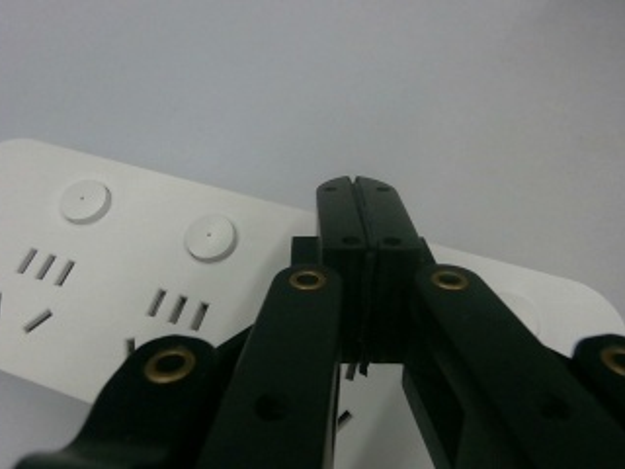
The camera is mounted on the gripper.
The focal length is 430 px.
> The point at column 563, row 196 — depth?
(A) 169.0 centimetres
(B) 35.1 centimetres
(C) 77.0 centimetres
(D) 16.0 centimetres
D
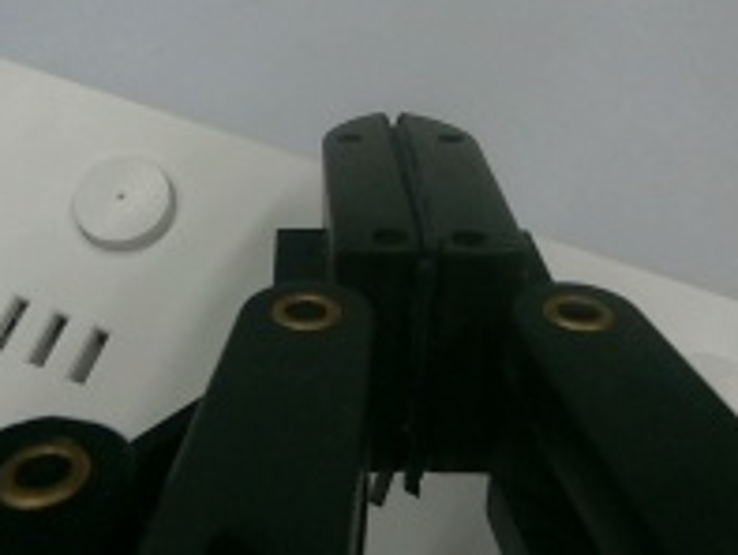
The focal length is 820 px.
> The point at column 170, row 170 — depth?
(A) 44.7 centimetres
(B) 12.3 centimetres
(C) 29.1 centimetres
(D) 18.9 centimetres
B
